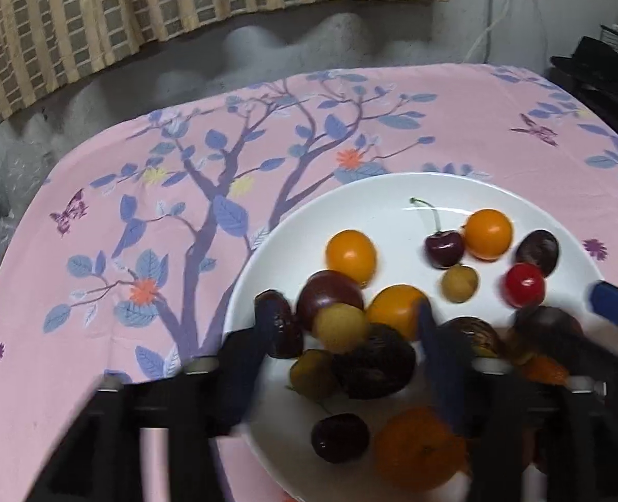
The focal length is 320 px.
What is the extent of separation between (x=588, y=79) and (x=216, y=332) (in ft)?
3.872

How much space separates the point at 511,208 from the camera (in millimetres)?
214

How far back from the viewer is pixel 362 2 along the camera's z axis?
2.170 feet

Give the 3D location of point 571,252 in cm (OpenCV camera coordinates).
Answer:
(19.2, 0.5, 17.6)

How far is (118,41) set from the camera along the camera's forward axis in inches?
19.15

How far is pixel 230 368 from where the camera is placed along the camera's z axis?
3.36 inches

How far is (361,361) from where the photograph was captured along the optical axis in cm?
15.2

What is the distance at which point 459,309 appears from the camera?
19.5 centimetres

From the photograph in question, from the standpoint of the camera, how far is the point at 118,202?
0.313m

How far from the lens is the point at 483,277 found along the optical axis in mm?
204

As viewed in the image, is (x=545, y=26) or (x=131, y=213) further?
(x=545, y=26)

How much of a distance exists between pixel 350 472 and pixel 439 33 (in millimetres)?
1044

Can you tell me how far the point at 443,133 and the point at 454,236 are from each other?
0.179 meters

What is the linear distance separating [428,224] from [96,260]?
31.1 cm

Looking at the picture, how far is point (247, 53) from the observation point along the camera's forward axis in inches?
29.22

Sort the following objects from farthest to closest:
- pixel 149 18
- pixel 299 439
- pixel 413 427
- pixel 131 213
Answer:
1. pixel 149 18
2. pixel 131 213
3. pixel 299 439
4. pixel 413 427

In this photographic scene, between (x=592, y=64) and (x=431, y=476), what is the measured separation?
1190 mm

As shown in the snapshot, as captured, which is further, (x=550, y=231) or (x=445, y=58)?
(x=445, y=58)

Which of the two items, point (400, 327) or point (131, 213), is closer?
point (400, 327)

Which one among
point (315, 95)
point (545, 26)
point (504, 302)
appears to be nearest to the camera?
point (504, 302)

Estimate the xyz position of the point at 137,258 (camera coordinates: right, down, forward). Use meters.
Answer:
(-0.159, 0.009, 0.264)

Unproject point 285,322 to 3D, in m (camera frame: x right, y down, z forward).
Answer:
(-0.013, 0.039, 0.170)

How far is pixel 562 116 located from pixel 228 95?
1.670ft
